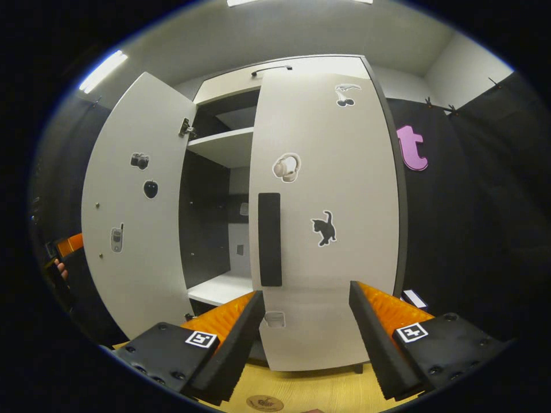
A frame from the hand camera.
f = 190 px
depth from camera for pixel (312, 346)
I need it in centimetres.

I'd say 26.6 centimetres.

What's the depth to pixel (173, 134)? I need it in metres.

About 0.394 metres from the camera.

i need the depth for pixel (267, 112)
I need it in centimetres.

Around 34.3 centimetres.

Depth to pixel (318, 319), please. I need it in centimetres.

Its depth is about 27.1 centimetres.

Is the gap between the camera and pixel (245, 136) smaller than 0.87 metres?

Yes.

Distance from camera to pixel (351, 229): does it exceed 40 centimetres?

No.

